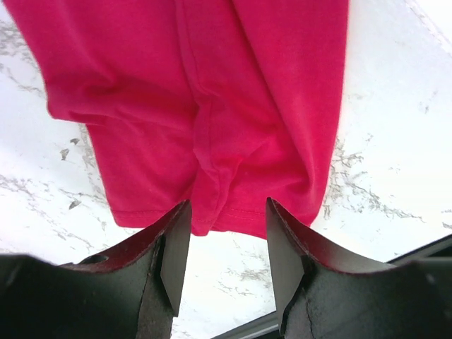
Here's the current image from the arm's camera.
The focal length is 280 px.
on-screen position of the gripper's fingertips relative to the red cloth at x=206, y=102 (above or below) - below
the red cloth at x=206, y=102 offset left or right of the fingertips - left by 0.014m
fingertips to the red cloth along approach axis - 0.075m
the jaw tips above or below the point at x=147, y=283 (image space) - above
